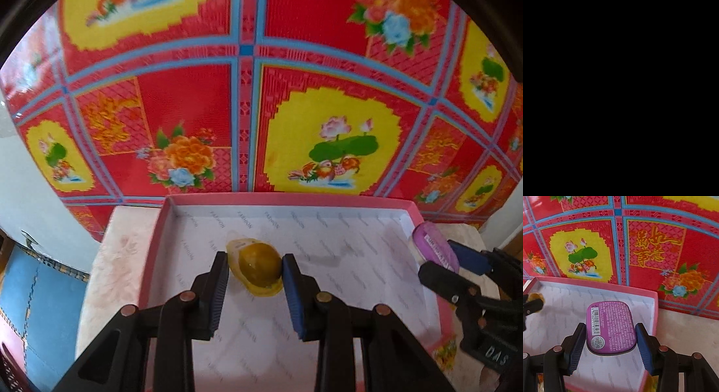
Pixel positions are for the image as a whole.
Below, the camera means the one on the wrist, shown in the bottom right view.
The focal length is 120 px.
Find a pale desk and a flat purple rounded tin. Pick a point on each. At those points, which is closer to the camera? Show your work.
Pale desk: pixel (709, 343), depth ≈ 14.4 cm
Flat purple rounded tin: pixel (611, 325), depth ≈ 11.0 cm
Comparison: 11.0 < 14.4
Closer: flat purple rounded tin
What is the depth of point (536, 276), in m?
0.253
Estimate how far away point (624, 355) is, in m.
0.160
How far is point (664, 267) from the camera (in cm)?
14.5
